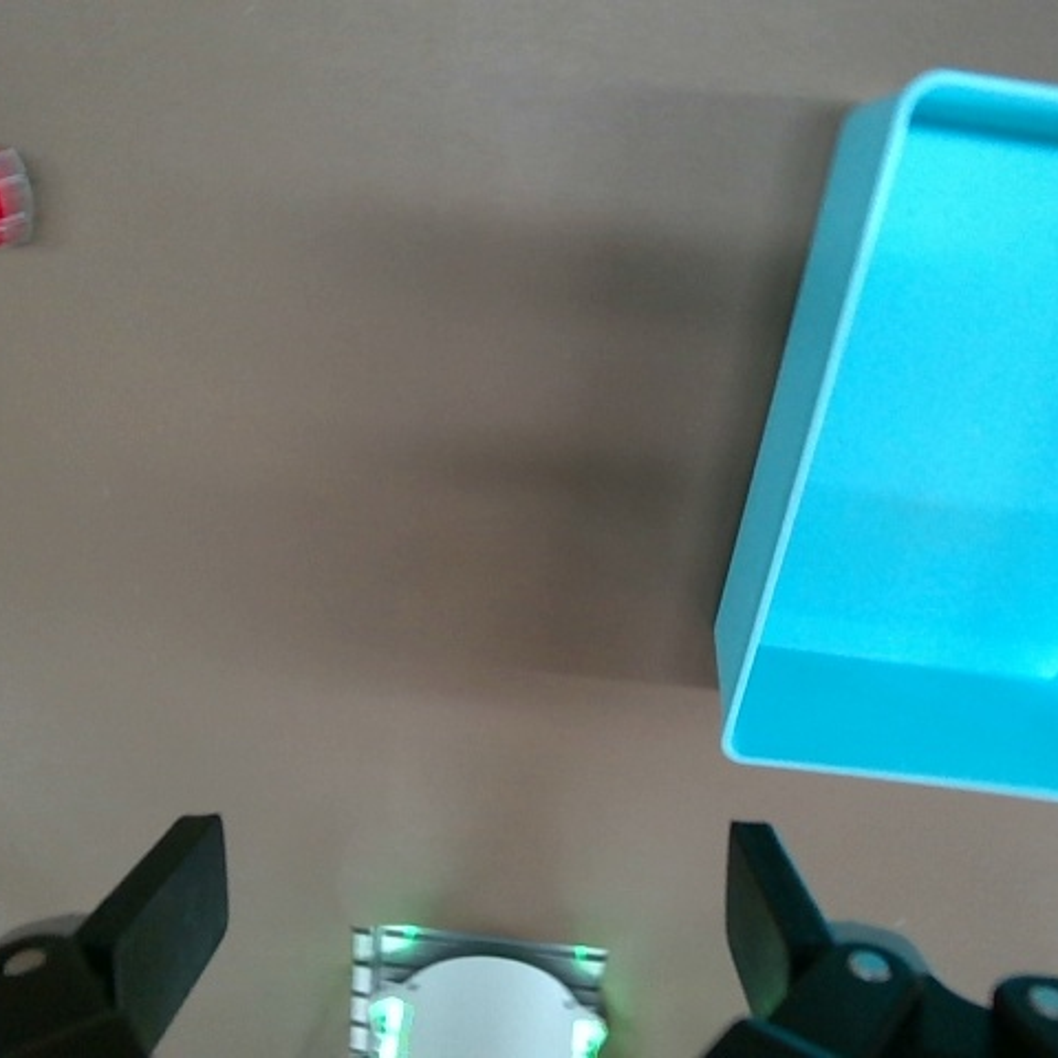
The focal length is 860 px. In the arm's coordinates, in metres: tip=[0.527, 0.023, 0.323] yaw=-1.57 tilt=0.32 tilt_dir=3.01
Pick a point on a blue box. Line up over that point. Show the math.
Blue box: at (984, 596)
Going straight down, the gripper lands at: (540, 386)
Error right in the image ≈ 0.265 m
Error up in the image ≈ -0.128 m
Image right, in the arm's axes = (cos(yaw), sin(yaw)) = (cos(-1.57), sin(-1.57)) = (0.001, -1.000)
Image up, in the arm's axes = (-sin(yaw), cos(yaw)) = (1.000, 0.001)
Move = error right × image right + error up × image up = 0.265 × (0.001, -1.000) + (-0.128) × (1.000, 0.001) = (-0.128, -0.265) m
New position = tip + move = (0.527, 0.023) + (-0.128, -0.265) = (0.399, -0.242) m
Distance to move = √((-0.128)² + (-0.265)²) = 0.294 m
Lined up already (within 0.02 m)? 0.294 ≥ 0.02, so no
